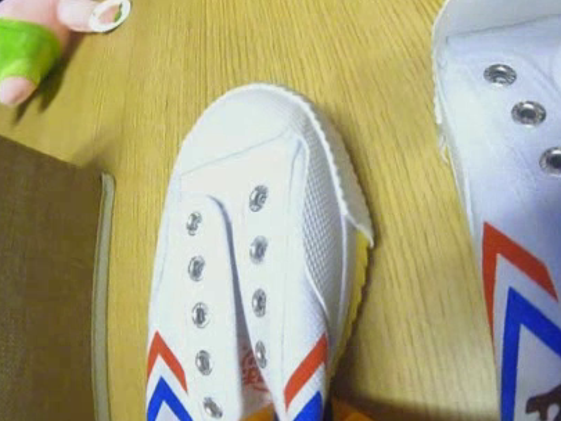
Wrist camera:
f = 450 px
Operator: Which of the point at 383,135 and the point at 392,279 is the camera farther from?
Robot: the point at 383,135
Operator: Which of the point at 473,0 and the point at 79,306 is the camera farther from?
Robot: the point at 79,306
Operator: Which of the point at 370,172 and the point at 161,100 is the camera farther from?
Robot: the point at 161,100
